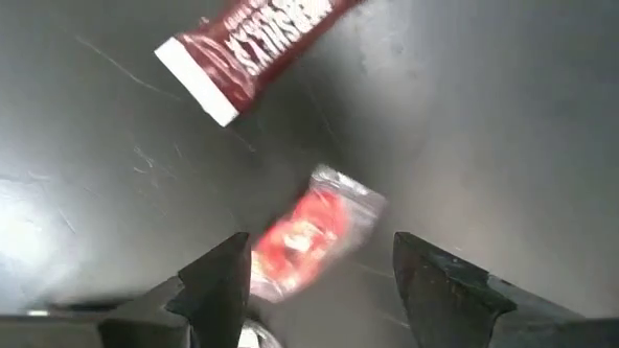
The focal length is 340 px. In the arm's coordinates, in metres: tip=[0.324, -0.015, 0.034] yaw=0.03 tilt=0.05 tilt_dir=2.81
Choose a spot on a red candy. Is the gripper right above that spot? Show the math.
Red candy: pixel (304, 242)
Where the gripper would land: (319, 217)
Offset right in the picture ≈ -0.005 m
Offset up in the picture ≈ -0.010 m
Picture right, in the arm's axes = (cos(yaw), sin(yaw)) = (cos(0.03), sin(0.03)) = (1.000, 0.030)
Picture up, in the arm's axes = (-sin(yaw), cos(yaw)) = (-0.030, 1.000)
Move = offset right * picture right + offset up * picture up = -0.005 * (1.000, 0.030) + (-0.010) * (-0.030, 1.000) = (-0.005, -0.010) m
Goal = tip + move = (0.324, -0.015) + (-0.005, -0.010) = (0.319, -0.025) m
Distance to move = sqrt((-0.005)^2 + (-0.010)^2) = 0.011 m
Lined up (within 0.02 m)? 0.011 < 0.02, so yes
